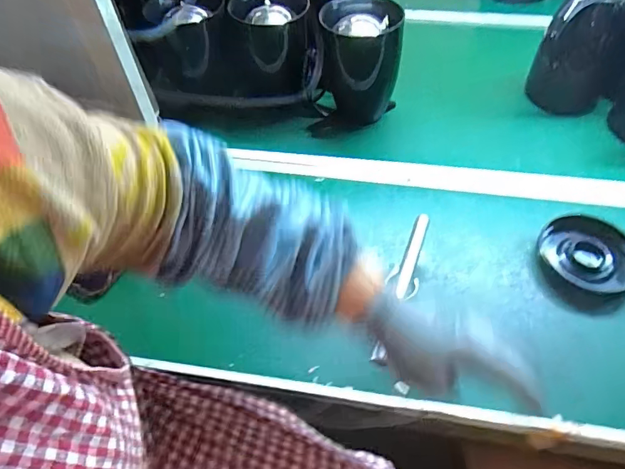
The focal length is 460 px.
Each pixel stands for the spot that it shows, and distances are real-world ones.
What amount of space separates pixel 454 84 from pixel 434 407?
1.891 ft

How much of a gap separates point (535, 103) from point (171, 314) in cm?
71.0

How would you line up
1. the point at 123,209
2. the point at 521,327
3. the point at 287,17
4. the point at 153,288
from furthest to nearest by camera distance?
the point at 287,17 → the point at 153,288 → the point at 521,327 → the point at 123,209

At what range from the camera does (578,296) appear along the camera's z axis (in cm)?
56.8

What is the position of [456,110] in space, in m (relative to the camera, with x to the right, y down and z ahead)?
(0.270, -0.233, 0.823)

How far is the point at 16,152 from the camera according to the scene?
0.757 ft

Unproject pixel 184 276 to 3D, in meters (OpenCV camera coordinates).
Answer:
(-0.099, 0.032, 0.364)

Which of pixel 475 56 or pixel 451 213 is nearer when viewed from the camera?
pixel 451 213

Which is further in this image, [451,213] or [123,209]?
[451,213]

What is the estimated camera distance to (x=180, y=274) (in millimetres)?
362

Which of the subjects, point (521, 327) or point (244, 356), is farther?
point (244, 356)

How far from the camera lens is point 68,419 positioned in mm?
240

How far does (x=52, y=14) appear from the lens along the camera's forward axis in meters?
0.619

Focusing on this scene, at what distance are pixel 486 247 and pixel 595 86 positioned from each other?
0.400m

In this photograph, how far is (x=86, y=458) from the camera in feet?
0.810

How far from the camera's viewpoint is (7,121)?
22.5cm

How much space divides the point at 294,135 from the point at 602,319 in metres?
0.549

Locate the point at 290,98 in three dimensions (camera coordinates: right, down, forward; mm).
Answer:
(-40, -259, 848)

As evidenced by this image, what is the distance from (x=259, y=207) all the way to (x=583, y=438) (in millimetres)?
409

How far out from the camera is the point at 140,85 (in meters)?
0.651

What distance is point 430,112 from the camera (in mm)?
812

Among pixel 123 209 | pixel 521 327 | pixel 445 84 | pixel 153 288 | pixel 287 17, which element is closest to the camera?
pixel 123 209

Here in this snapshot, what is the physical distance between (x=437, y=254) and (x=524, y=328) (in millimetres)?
139
